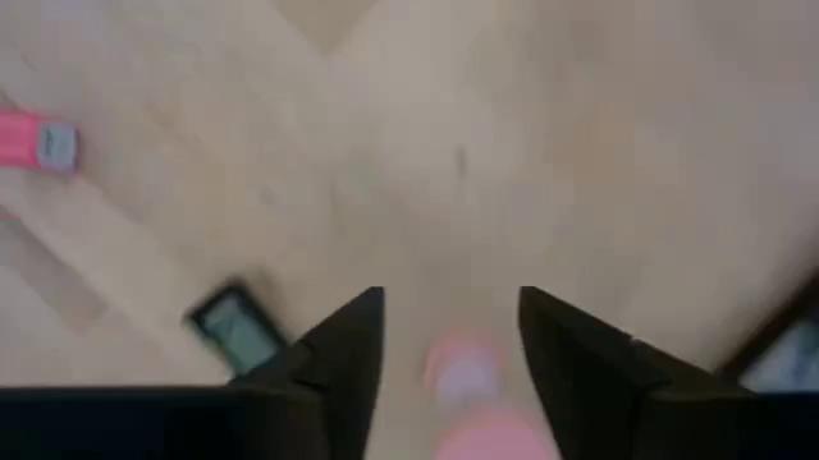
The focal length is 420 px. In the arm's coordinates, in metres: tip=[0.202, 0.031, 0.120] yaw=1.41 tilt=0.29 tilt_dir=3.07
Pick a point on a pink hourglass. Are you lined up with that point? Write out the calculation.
Pink hourglass: pixel (465, 375)
Where the gripper would land: (436, 250)
Error right in the picture ≈ 0.017 m
Error up in the picture ≈ -0.071 m
Picture right, in the arm's axes = (cos(yaw), sin(yaw)) = (cos(1.41), sin(1.41)) = (0.160, 0.987)
Picture up, in the arm's axes = (-sin(yaw), cos(yaw)) = (-0.987, 0.160)
Move = error right · picture right + error up · picture up = 0.017 · (0.160, 0.987) + (-0.071) · (-0.987, 0.160) = (0.073, 0.005) m
Target = tip + move = (0.202, 0.031) + (0.073, 0.005) = (0.275, 0.036) m
Distance to move = √(0.073² + 0.005²) = 0.073 m
Lined up (within 0.02 m)? 0.073 ≥ 0.02, so no
